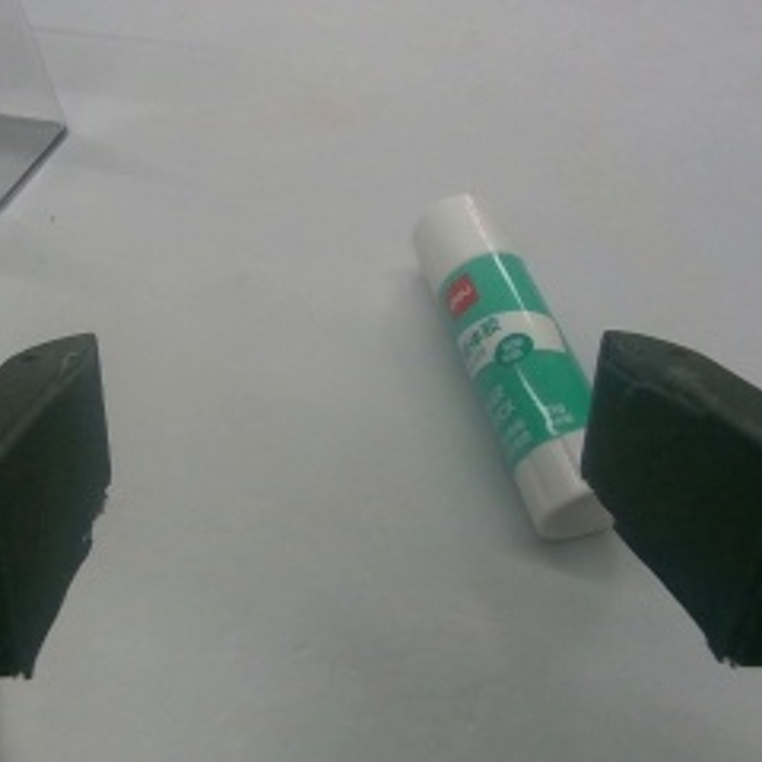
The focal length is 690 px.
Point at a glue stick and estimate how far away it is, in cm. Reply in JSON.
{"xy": [528, 382], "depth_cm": 16.1}
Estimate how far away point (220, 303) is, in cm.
21.6
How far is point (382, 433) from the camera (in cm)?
18.3
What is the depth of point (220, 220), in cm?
24.0
